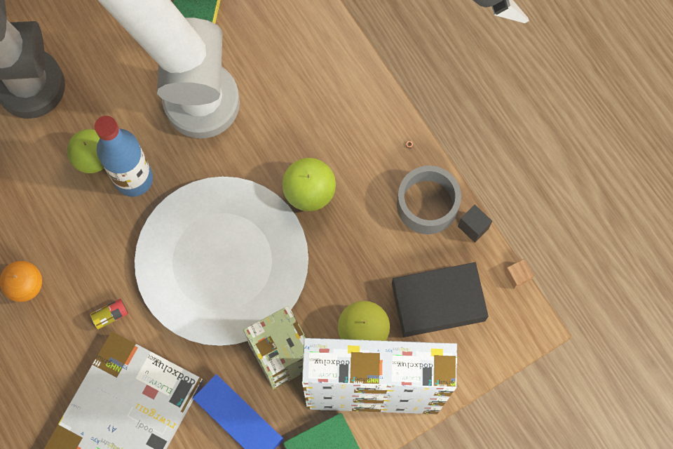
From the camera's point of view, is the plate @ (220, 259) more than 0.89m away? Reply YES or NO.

YES

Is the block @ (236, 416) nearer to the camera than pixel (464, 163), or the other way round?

the block @ (236, 416)

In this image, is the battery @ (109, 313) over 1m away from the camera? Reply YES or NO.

YES

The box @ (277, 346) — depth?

about 1.65m

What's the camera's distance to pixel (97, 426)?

about 1.72m

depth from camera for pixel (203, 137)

about 1.85m

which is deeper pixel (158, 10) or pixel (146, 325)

pixel (146, 325)

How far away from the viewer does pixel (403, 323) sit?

about 1.74m

